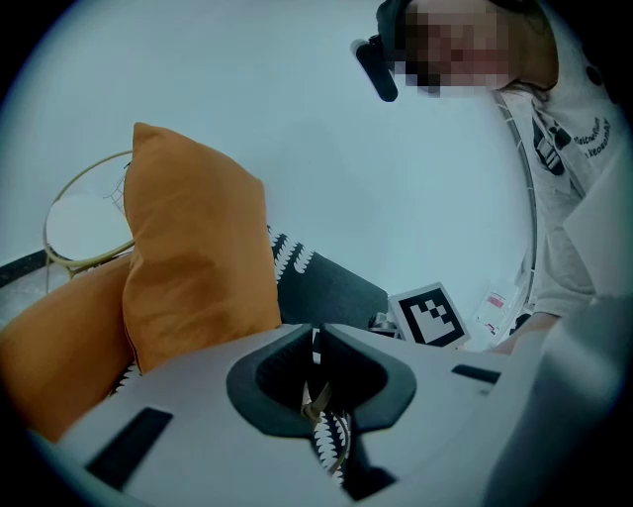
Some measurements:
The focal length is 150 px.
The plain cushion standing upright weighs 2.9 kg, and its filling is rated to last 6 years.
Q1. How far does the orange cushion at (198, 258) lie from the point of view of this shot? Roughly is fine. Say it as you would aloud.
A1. eighteen centimetres

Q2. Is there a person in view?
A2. Yes, a person is partly visible at the upper right.

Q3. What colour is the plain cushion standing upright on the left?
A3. The upright cushion is orange.

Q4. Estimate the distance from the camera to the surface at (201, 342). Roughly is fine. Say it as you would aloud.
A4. seventeen centimetres

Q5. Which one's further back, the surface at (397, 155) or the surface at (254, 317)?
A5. the surface at (397, 155)

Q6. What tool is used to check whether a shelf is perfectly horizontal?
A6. A spirit level.

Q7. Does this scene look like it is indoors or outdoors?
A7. It looks like an indoor scene, with a plain pale wall behind.

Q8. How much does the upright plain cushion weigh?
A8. The upright plain cushion weighs 2.9 kg.

